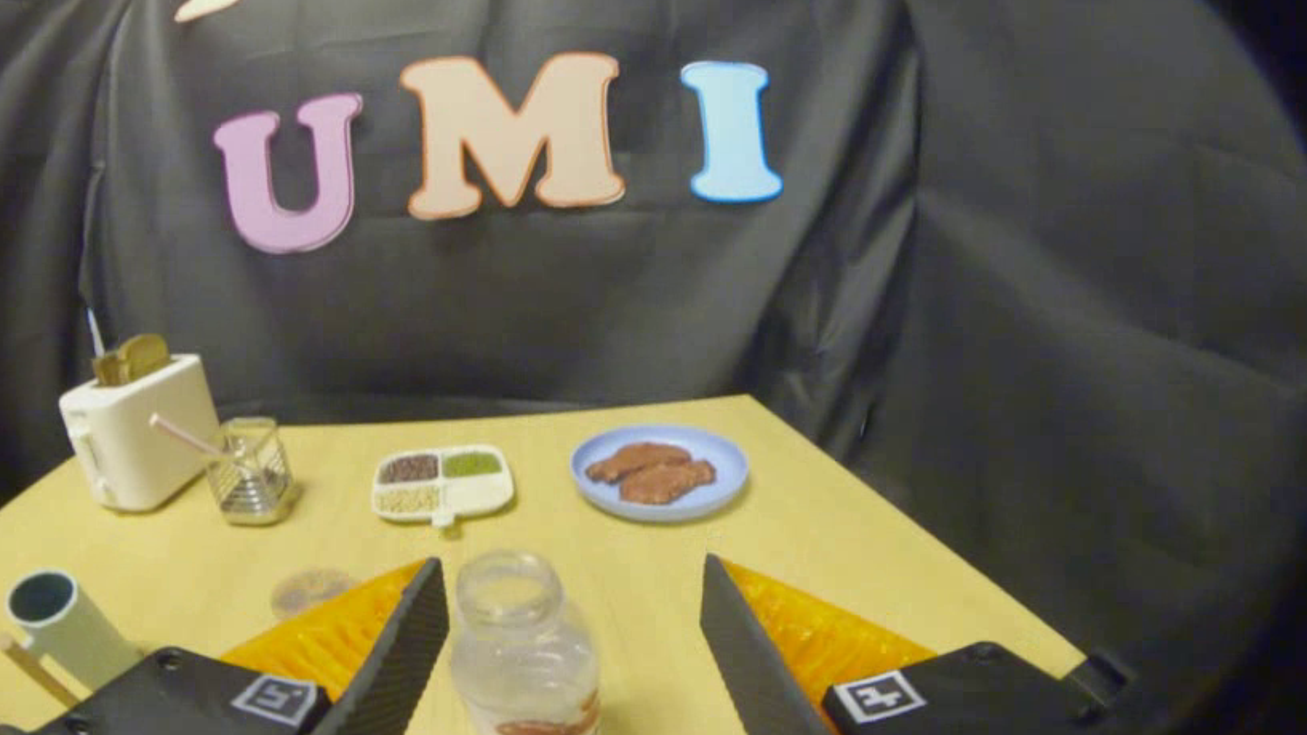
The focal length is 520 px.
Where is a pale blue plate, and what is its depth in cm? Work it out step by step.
Pixel: (703, 444)
Edges: (571, 473), (747, 473)
Size in the image = 747 - 571 = 176 px
True size ≈ 18.0 cm
Depth = focal length · true size / size in the image = 520 · 18.0 / 176 = 53.2 cm
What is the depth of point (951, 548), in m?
0.73
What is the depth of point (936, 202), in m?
0.71
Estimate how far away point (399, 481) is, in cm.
51.6
